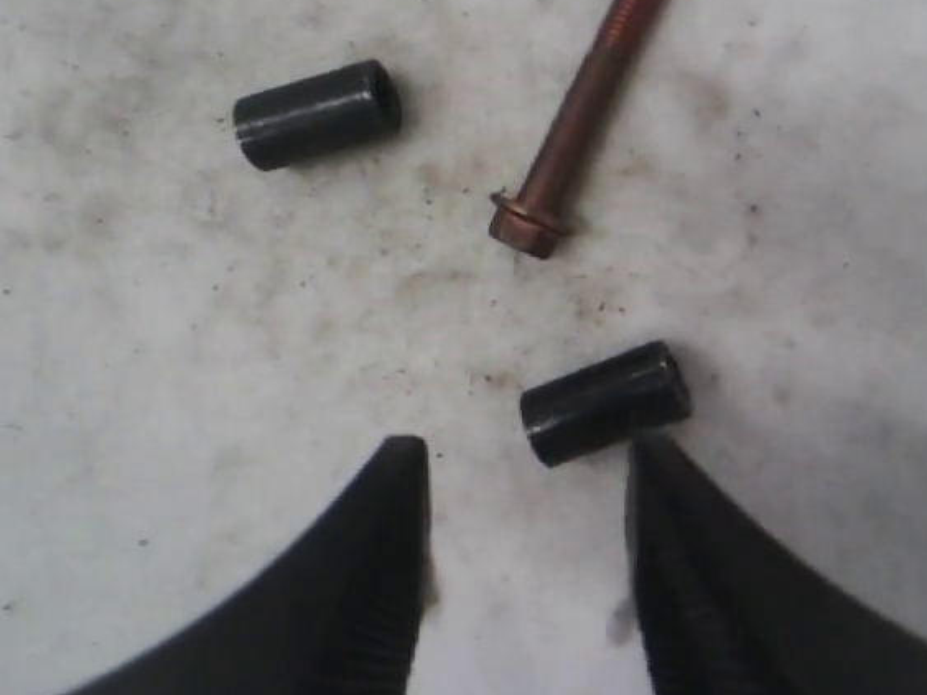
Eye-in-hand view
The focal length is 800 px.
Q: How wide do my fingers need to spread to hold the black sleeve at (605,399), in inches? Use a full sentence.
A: In reality, the black sleeve at (605,399) is 0.7 in wide.
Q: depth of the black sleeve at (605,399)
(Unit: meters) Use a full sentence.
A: Along the camera's viewing axis, the black sleeve at (605,399) is 0.170 m out.
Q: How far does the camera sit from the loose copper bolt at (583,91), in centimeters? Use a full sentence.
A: From the lens, the loose copper bolt at (583,91) is about 17.3 cm away.
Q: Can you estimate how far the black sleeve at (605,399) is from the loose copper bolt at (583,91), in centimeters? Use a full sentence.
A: The actual distance between the loose copper bolt at (583,91) and the black sleeve at (605,399) is close to 6.6 cm.
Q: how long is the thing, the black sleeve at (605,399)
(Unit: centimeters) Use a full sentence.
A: End to end, the black sleeve at (605,399) spans about 3.6 cm.
